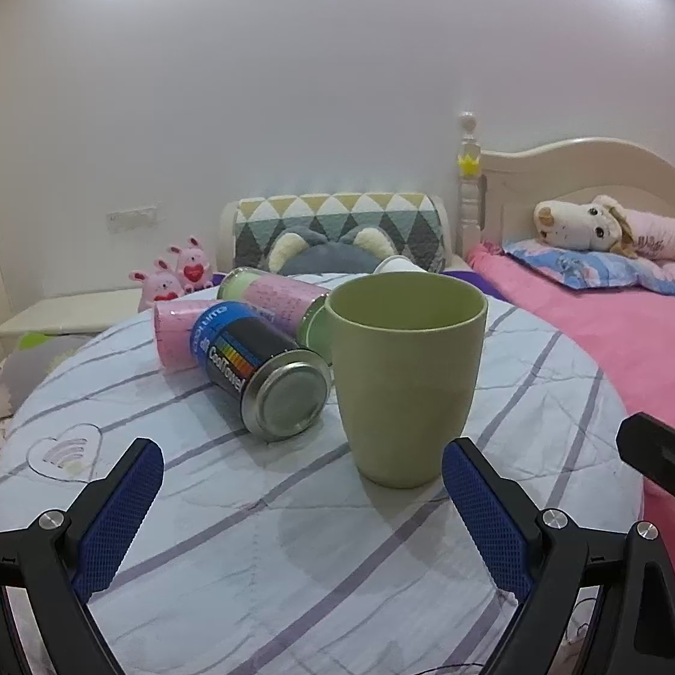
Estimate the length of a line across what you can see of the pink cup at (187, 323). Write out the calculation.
True size: about 5.6 cm
Edges: (186, 300), (190, 367)
Size in pixels = sqrt((190 - 186)^2 + (367 - 300)^2) = 67 px
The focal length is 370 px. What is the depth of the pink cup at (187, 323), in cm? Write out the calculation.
Distance = focal length * true size / size in pixels = 370 * 5.6 / 67 = 30.9 cm
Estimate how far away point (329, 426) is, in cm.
24.1
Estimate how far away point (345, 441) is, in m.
0.226
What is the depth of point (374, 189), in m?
1.199
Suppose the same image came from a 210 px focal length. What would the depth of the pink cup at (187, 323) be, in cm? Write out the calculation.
Distance = focal length * true size / size in pixels = 210 * 5.6 / 67 = 17.6 cm
